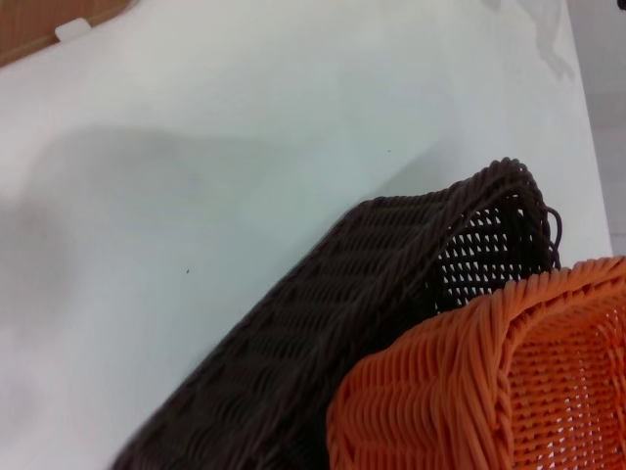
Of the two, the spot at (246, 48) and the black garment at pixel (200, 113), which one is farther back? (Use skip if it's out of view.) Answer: skip
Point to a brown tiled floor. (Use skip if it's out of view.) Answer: skip
